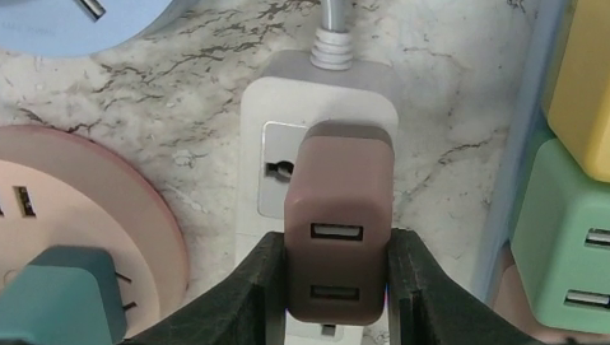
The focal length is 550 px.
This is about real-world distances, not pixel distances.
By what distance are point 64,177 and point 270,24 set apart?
0.087m

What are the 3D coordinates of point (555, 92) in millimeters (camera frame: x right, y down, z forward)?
(66, -21, 139)

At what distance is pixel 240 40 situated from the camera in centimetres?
19.3

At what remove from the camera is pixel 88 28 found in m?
0.170

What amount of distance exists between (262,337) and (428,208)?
13.1cm

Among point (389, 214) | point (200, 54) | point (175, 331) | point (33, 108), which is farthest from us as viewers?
point (33, 108)

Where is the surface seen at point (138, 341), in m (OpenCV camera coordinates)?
(-0.023, 0.024, 0.080)

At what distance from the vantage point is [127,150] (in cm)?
22.0

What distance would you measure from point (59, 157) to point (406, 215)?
128 millimetres

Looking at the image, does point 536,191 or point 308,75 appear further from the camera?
point 308,75

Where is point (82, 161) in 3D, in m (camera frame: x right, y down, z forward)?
(-0.079, -0.004, 0.208)

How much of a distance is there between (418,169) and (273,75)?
0.068 metres

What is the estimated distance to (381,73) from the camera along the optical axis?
0.180m

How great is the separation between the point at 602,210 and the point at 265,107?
0.322 feet

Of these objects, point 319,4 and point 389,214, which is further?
point 319,4

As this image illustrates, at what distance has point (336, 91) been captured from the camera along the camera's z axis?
0.163 metres

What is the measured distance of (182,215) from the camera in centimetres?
22.9

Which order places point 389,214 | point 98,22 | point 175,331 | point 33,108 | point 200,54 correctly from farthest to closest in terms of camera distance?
point 33,108 → point 200,54 → point 98,22 → point 389,214 → point 175,331

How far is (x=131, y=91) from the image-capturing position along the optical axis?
20.9cm

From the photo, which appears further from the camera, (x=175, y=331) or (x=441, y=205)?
(x=441, y=205)

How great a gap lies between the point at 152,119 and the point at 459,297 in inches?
5.91

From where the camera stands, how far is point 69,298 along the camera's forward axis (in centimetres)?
18.4

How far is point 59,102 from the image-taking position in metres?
0.216
